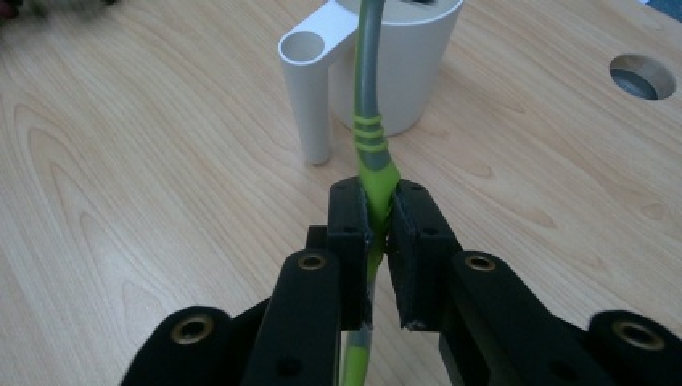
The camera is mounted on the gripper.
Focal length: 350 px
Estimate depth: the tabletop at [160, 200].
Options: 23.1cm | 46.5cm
23.1cm
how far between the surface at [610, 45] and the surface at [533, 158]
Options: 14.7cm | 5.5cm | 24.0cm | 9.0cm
14.7cm
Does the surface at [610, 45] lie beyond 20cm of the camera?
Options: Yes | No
Yes
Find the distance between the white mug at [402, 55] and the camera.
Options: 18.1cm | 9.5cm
18.1cm
